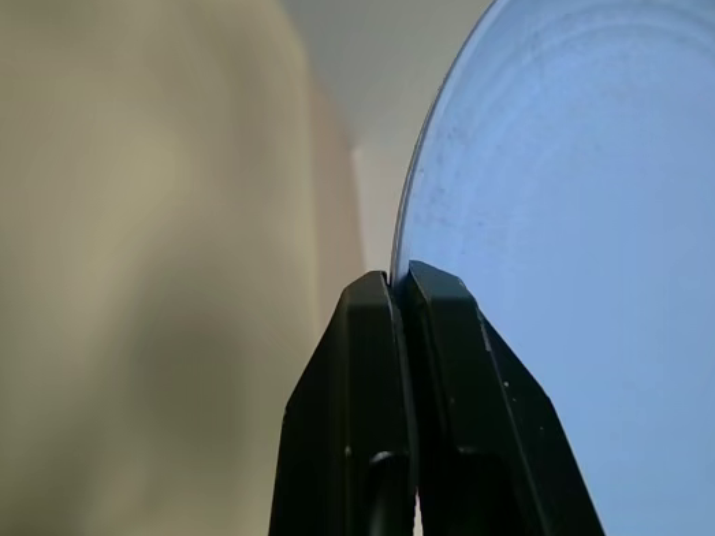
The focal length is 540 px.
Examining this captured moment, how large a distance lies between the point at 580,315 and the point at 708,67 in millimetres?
82

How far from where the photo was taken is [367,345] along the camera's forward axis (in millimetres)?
70

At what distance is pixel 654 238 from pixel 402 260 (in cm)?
8.3

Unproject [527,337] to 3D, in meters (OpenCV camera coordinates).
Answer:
(0.039, 0.016, 0.125)

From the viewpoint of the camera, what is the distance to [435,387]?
0.066 meters

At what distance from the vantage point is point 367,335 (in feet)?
0.235

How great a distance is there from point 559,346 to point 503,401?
0.227 feet

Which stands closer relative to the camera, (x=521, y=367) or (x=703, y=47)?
(x=521, y=367)

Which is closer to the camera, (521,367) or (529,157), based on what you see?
(521,367)

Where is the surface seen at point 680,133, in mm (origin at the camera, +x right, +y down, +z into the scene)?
(87, -36, 146)

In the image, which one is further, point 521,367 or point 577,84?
point 577,84

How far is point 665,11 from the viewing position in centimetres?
14.1

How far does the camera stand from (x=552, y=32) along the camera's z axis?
12.7cm

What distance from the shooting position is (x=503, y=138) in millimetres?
126

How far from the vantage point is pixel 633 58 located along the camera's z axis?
140 mm

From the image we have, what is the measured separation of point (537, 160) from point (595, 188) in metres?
0.017

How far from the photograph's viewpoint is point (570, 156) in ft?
0.436

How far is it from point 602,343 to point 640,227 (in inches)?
1.26

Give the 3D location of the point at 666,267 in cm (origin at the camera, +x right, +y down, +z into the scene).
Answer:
(8.0, 0.0, 14.1)

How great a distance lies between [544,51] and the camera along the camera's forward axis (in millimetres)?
127

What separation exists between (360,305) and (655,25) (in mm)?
123
